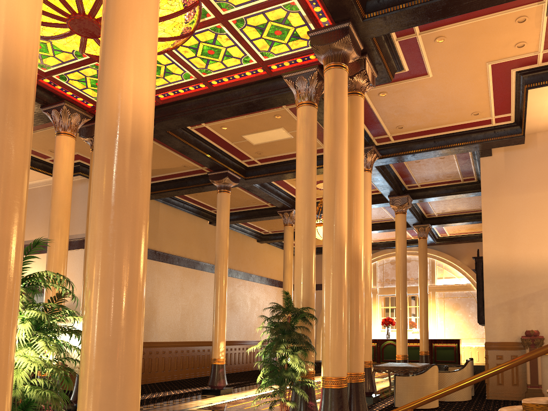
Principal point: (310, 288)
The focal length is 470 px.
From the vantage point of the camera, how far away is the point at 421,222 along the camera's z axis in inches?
724

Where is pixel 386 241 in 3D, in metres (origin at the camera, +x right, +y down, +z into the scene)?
(3.72, -2.31, 22.99)

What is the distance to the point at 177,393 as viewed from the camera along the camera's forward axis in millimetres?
12251

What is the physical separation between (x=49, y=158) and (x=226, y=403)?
26.8ft

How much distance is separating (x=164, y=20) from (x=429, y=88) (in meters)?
4.99

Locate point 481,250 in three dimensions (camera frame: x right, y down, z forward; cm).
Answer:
(806, -181, 2203)

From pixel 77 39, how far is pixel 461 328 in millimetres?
19362

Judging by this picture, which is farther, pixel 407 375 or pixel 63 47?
pixel 407 375

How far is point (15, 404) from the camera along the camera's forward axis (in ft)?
9.27

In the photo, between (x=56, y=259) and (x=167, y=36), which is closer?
(x=167, y=36)

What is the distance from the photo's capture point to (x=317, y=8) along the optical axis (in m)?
6.72

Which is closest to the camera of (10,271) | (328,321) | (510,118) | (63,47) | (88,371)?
(10,271)

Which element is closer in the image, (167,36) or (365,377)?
(167,36)

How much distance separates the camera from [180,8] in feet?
20.9

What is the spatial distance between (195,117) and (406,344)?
8.91m

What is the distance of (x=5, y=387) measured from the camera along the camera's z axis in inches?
82.3

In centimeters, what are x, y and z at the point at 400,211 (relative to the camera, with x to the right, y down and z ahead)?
(280, -244, 1468)

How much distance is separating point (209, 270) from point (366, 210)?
9064mm

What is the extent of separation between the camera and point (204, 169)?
13.1 metres

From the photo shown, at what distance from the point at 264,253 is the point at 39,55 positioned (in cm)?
1484

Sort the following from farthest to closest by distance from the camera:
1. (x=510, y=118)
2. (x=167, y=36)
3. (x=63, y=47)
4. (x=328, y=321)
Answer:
(x=510, y=118)
(x=63, y=47)
(x=167, y=36)
(x=328, y=321)

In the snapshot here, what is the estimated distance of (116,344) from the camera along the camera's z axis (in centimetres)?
272

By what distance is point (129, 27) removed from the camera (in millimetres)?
2914
